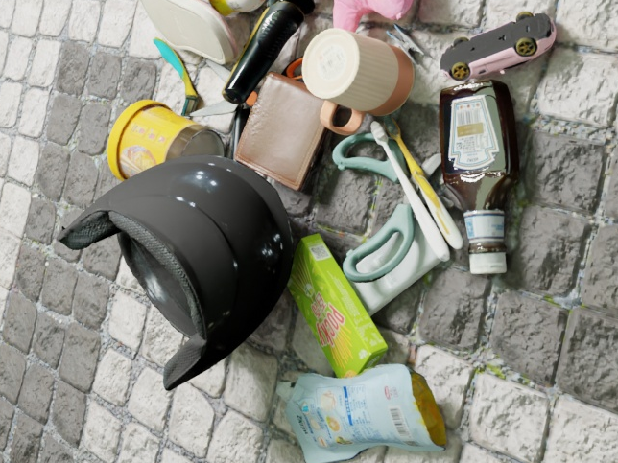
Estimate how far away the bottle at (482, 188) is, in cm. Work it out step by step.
Opposite edges: (475, 82), (486, 275)
Actual size ≈ 19.8 cm
Size in the image = √((486 − 475)² + (275 − 82)²) = 193 px
Focal length ≈ 880 px
Distance from the camera = focal length × actual size ÷ size in the image = 880 × 19.8 ÷ 193 = 90.3 cm
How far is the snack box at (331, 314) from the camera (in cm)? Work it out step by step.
Opposite edges: (301, 238), (373, 366)
Actual size ≈ 16.5 cm
Size in the image = √((373 − 301)² + (366 − 238)²) = 147 px
Distance from the camera = focal length × actual size ÷ size in the image = 880 × 16.5 ÷ 147 = 98.8 cm
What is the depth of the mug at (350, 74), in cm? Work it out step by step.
Opposite edges: (301, 79), (414, 79)
Actual size ≈ 12.5 cm
Size in the image = 414 − 301 = 113 px
Distance from the camera = focal length × actual size ÷ size in the image = 880 × 12.5 ÷ 113 = 97.3 cm
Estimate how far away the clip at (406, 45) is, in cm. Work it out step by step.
Opposite edges: (390, 24), (425, 58)
Actual size ≈ 5.5 cm
Size in the image = √((425 − 390)² + (58 − 24)²) = 49 px
Distance from the camera = focal length × actual size ÷ size in the image = 880 × 5.5 ÷ 49 = 98.8 cm
